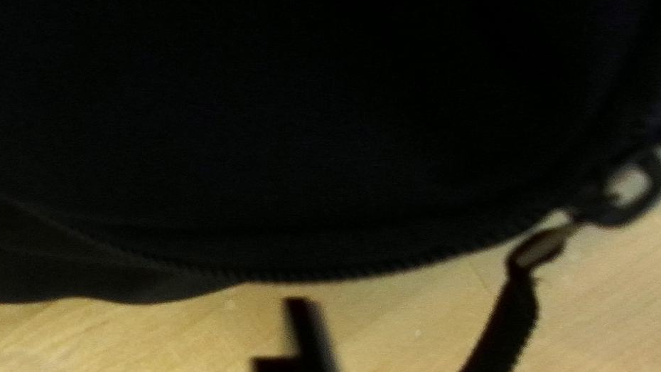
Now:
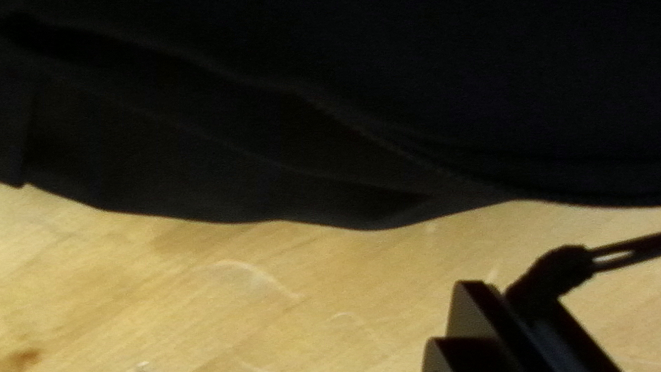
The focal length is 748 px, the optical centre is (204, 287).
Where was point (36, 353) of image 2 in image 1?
out of view
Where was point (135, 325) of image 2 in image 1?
out of view
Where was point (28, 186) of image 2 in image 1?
out of view
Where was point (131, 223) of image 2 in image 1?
out of view
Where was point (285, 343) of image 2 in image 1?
out of view
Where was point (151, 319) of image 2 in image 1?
out of view
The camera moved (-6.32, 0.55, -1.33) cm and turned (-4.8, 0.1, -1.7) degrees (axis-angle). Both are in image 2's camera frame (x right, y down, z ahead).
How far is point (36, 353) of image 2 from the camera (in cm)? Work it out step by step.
In image 1: out of view, so can't triangulate
Depth by eye ≈ 23.6 cm
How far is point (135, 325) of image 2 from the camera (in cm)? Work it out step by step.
In image 1: out of view, so can't triangulate
Depth by eye ≈ 23.5 cm
